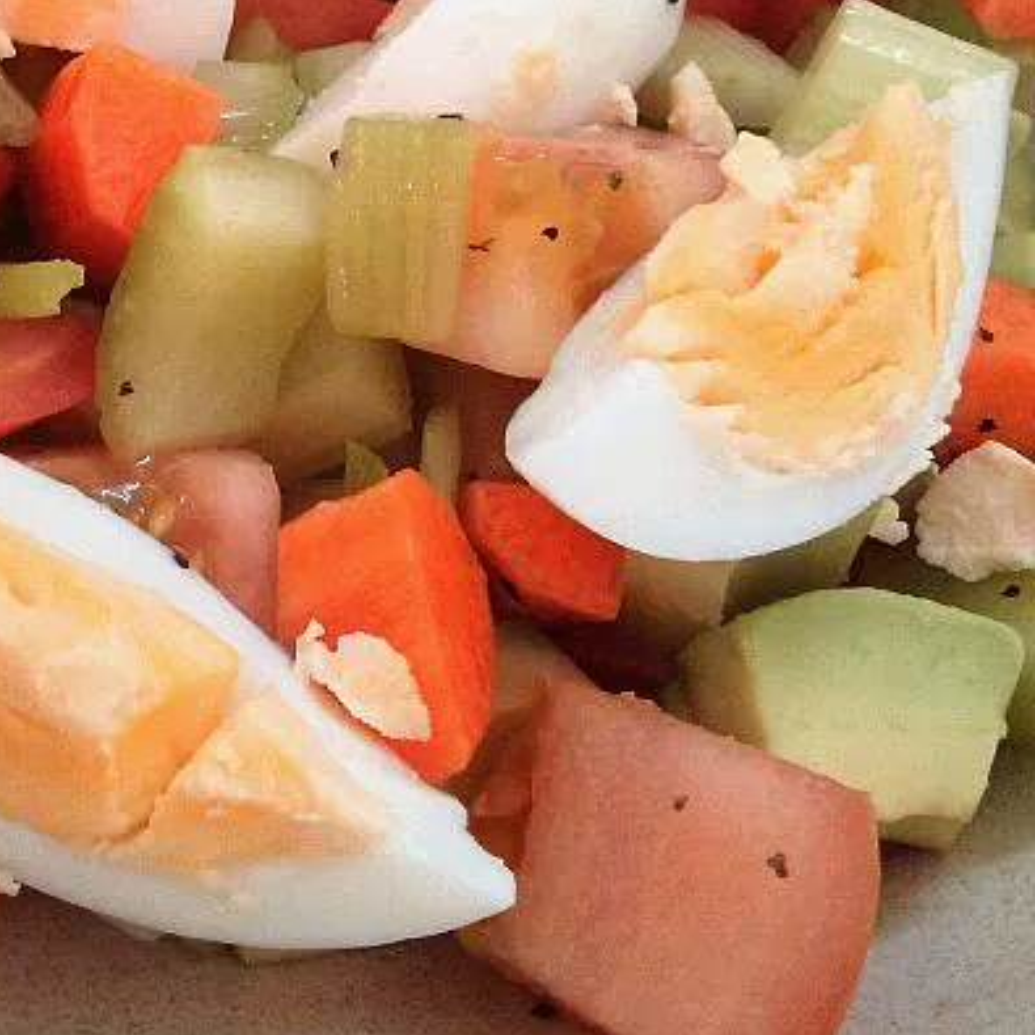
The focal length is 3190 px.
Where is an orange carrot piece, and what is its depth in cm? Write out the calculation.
Location: (399, 603)
Opposite edges: (336, 499), (480, 740)
Apparent span = √((480 − 336)² + (740 − 499)²) = 281 px
True span ≈ 1.6 cm
Depth = focal length × true span / apparent span = 3190 × 1.6 / 281 = 18.2 cm
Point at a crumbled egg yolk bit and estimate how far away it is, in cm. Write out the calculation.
Location: (813, 292)
Opposite edges: (721, 428), (931, 113)
Apparent span = √((931 − 721)² + (428 − 113)²) = 379 px
True span ≈ 2.1 cm
Depth = focal length × true span / apparent span = 3190 × 2.1 / 379 = 17.7 cm
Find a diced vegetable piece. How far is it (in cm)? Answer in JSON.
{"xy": [685, 894], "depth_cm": 17.3}
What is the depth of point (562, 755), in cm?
17.7
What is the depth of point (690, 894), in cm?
17.3
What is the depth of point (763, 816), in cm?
17.4
